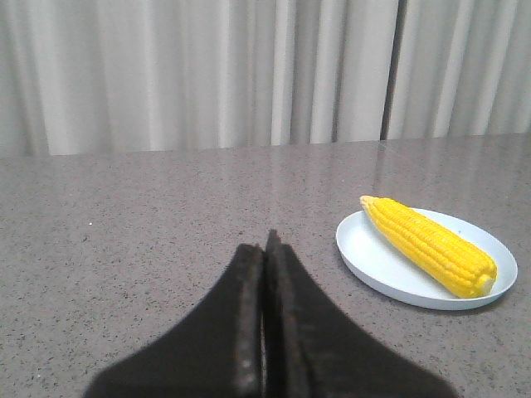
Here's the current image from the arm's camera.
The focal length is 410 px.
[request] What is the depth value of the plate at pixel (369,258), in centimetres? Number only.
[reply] 45.0
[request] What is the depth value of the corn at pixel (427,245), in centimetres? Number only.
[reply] 41.4
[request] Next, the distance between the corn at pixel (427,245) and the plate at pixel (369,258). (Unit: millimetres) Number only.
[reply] 64
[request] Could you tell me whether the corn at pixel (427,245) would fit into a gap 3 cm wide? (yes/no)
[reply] No
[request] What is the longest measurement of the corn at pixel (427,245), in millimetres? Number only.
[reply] 178
